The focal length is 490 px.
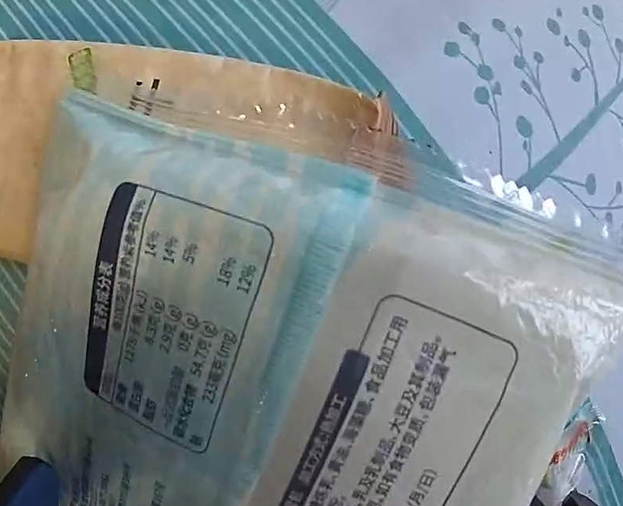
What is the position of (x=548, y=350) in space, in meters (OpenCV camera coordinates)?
(0.039, 0.014, 0.071)

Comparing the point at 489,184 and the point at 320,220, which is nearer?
the point at 320,220

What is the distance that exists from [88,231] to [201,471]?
0.164 ft

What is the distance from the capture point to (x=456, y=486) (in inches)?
2.86

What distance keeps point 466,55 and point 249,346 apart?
99 mm

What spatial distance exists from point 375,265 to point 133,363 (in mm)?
47

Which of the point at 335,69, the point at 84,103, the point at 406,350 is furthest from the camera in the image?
the point at 335,69

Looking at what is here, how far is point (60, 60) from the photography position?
10.1 centimetres

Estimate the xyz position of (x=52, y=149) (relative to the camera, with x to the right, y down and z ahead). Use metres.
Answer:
(-0.055, -0.024, 0.093)

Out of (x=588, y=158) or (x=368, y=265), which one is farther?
(x=588, y=158)

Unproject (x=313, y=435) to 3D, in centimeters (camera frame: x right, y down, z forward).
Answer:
(0.1, 3.0, 7.6)

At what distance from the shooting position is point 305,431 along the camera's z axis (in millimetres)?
76

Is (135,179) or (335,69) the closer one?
(135,179)

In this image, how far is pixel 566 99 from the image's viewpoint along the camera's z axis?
0.409 ft

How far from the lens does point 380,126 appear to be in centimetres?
10.6

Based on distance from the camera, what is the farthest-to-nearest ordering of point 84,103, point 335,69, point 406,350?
point 335,69 → point 84,103 → point 406,350

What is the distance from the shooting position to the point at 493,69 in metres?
0.123

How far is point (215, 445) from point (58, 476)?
0.046 metres

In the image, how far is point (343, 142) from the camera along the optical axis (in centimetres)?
10.6

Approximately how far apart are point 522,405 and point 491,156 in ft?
0.242

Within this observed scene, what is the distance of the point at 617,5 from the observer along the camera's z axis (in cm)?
12.6

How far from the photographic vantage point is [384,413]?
0.074 m

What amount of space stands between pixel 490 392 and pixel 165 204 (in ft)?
0.204
